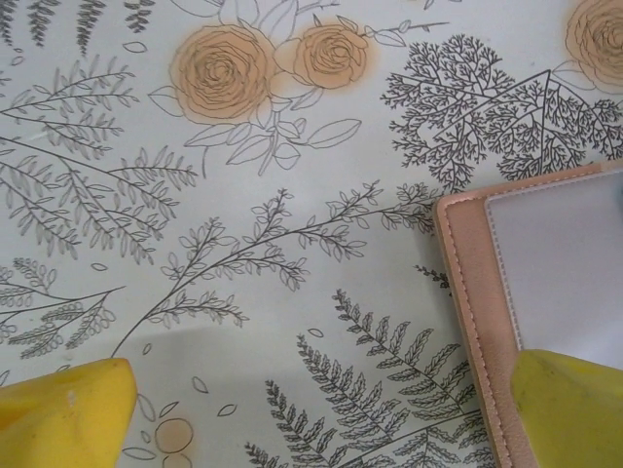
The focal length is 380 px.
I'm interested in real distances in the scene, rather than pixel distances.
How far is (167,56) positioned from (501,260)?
142 millimetres

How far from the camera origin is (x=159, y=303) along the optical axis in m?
0.13

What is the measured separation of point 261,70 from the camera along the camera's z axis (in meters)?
0.14

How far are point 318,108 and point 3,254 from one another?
0.414 ft

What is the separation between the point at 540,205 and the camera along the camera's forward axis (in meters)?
0.13

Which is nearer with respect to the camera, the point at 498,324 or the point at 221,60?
the point at 498,324

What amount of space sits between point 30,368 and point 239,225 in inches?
3.45

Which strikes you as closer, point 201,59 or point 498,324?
point 498,324

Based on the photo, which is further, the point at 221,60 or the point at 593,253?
the point at 221,60

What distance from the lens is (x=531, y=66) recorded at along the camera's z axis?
0.452 ft

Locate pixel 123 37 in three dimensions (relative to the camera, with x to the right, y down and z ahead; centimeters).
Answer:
(-7.5, -7.6, 14.6)

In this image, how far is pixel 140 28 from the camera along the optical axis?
14.6cm

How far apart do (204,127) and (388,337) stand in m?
0.10

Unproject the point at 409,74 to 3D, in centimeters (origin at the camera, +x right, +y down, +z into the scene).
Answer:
(3.5, -5.9, 13.9)

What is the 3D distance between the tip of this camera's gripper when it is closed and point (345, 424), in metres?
0.04

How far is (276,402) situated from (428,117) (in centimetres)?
11.2

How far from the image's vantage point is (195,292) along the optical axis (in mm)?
131

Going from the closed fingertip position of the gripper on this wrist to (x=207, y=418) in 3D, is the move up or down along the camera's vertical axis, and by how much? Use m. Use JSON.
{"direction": "down", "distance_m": 0.027}

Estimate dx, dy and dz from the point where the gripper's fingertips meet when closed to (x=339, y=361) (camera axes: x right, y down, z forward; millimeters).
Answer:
(6, 8, 33)

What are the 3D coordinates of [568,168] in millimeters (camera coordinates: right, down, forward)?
(89, -23, 132)

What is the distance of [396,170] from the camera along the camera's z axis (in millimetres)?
134

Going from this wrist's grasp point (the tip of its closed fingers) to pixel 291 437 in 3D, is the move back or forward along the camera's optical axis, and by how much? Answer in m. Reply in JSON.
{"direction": "forward", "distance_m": 0.030}

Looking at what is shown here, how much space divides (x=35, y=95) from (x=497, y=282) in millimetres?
182

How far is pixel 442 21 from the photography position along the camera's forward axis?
0.464 ft

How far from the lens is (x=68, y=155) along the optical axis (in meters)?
0.14
